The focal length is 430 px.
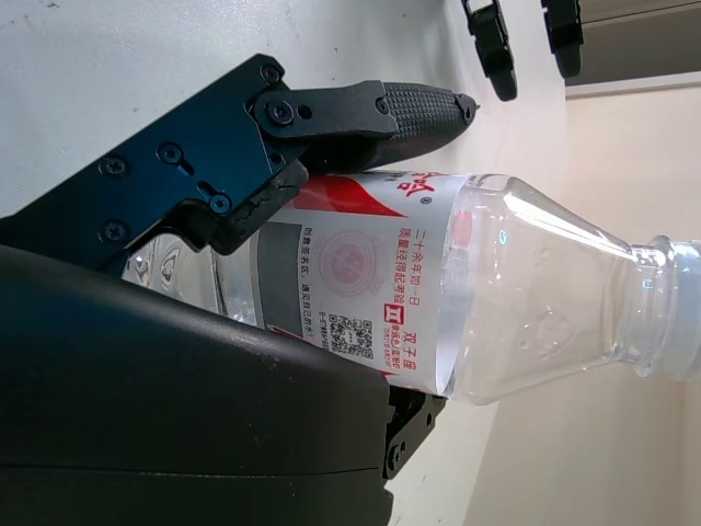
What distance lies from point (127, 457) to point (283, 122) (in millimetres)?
59

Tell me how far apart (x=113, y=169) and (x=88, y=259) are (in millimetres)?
15

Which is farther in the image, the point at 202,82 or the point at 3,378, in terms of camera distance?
the point at 202,82

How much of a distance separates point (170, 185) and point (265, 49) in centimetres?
14.9

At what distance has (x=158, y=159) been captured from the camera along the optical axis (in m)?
0.070

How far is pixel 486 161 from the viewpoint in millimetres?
468

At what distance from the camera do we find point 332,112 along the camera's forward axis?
87 mm

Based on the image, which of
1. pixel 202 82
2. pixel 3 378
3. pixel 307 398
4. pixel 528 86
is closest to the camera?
pixel 3 378

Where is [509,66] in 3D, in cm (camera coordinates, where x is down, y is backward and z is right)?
(-16.8, -36.3, 12.8)

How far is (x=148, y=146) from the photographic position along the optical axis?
0.069m

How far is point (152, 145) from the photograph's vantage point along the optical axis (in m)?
0.070

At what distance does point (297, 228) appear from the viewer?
95 mm

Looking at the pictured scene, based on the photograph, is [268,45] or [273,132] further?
[268,45]

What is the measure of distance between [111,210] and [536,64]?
0.666 metres

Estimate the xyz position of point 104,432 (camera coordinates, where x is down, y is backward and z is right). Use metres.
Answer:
(0.020, -0.051, -0.030)

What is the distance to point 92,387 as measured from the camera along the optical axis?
0.050 metres

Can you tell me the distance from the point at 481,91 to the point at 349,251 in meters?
0.399

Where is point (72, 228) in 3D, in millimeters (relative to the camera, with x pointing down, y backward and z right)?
(-5, -63, -42)

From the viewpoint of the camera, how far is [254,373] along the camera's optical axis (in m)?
0.064

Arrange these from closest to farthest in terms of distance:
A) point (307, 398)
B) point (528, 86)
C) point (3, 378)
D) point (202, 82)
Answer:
point (3, 378), point (307, 398), point (202, 82), point (528, 86)

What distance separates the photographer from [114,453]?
0.051 m

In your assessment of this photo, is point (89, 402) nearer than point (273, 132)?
Yes
